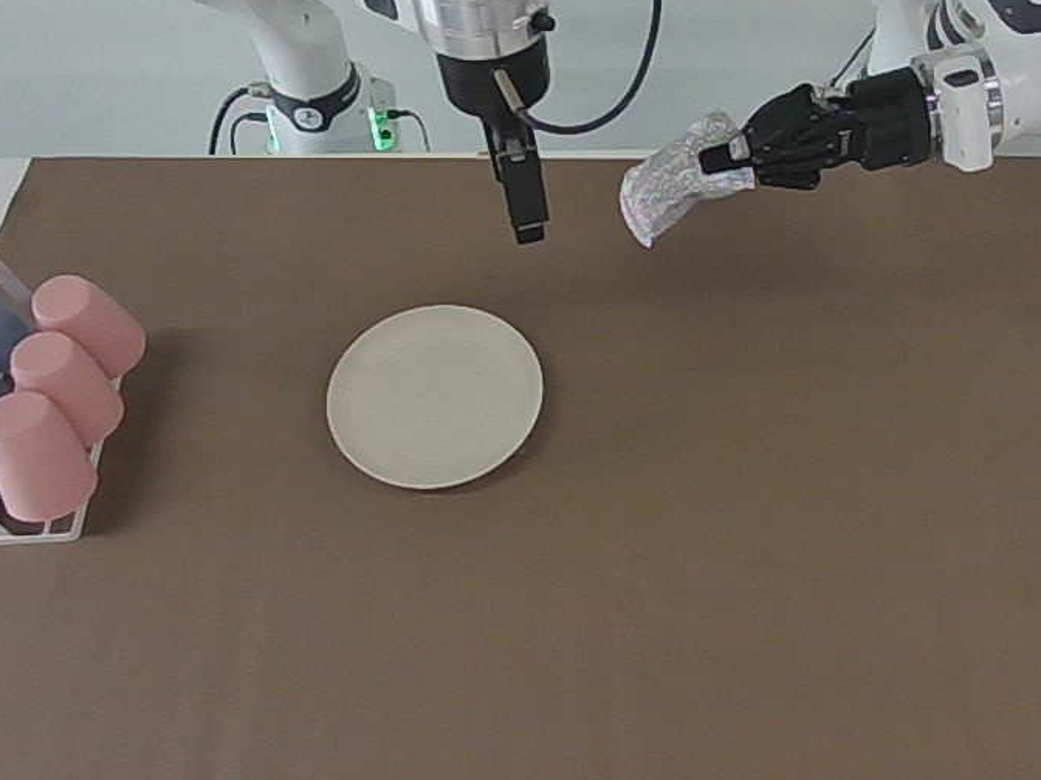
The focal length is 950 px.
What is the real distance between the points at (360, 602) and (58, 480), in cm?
29.0
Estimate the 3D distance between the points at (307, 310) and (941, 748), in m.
0.792
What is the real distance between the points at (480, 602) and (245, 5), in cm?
75.0
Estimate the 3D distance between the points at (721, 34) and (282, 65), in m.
0.925
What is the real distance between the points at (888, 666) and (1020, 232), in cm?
58.8
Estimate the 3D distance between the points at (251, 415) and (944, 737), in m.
0.748
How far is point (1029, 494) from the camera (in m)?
0.969
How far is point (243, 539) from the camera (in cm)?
92.9
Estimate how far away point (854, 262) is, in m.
1.151
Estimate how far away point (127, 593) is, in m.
0.898
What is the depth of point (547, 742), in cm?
82.7
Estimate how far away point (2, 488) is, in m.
0.847
